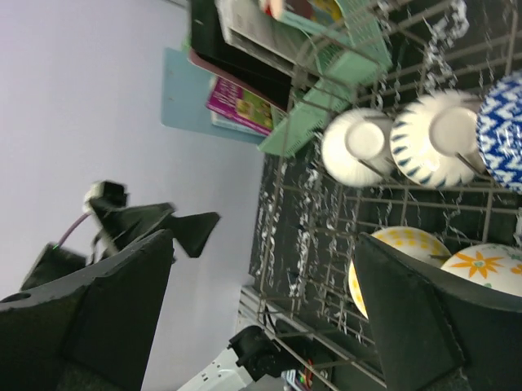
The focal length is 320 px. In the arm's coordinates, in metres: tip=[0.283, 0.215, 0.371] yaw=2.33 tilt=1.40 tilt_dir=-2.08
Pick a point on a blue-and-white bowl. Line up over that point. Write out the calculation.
Blue-and-white bowl: pixel (499, 124)
Spot straight below the gripper: (508, 269)
Error right in the image ≈ 0.027 m (as if seen from straight overhead; perspective puts the point's pixel left of the landing spot)
Error up in the image ≈ 0.120 m
Image right, in the arm's axes = (cos(yaw), sin(yaw)) = (cos(2.33), sin(2.33)) = (-0.688, 0.725)
Image up, in the arm's axes = (-sin(yaw), cos(yaw)) = (-0.725, -0.688)
Move = error right × image right + error up × image up = 0.027 × (-0.688, 0.725) + 0.120 × (-0.725, -0.688) = (-0.106, -0.063) m
Goal = tip + move = (0.283, 0.215) + (-0.106, -0.063) = (0.177, 0.152) m
Length of the move = √((-0.106)² + (-0.063)²) = 0.123 m
Lined up before moving (within 0.02 m)? 0.123 ≥ 0.02, so no
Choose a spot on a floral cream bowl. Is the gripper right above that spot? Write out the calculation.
Floral cream bowl: pixel (492, 265)
Spot straight below the gripper: (508, 269)
Error right in the image ≈ -0.011 m
Error up in the image ≈ 0.005 m
Image right, in the arm's axes = (cos(yaw), sin(yaw)) = (cos(2.33), sin(2.33)) = (-0.688, 0.725)
Image up, in the arm's axes = (-sin(yaw), cos(yaw)) = (-0.725, -0.688)
Move = error right × image right + error up × image up = -0.011 × (-0.688, 0.725) + 0.005 × (-0.725, -0.688) = (0.004, -0.011) m
Goal = tip + move = (0.283, 0.215) + (0.004, -0.011) = (0.287, 0.204) m
Length of the move = √(0.004² + (-0.011)²) = 0.012 m
Lined up (within 0.02 m)? 0.012 < 0.02, so yes
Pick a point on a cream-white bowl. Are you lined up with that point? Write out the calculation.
Cream-white bowl: pixel (435, 128)
Spot straight below the gripper: (508, 269)
Error right in the image ≈ -0.031 m
Error up in the image ≈ 0.149 m
Image right, in the arm's axes = (cos(yaw), sin(yaw)) = (cos(2.33), sin(2.33)) = (-0.688, 0.725)
Image up, in the arm's axes = (-sin(yaw), cos(yaw)) = (-0.725, -0.688)
Move = error right × image right + error up × image up = -0.031 × (-0.688, 0.725) + 0.149 × (-0.725, -0.688) = (-0.087, -0.125) m
Goal = tip + move = (0.283, 0.215) + (-0.087, -0.125) = (0.196, 0.090) m
Length of the move = √((-0.087)² + (-0.125)²) = 0.152 m
Lined up (within 0.02 m)? 0.152 ≥ 0.02, so no
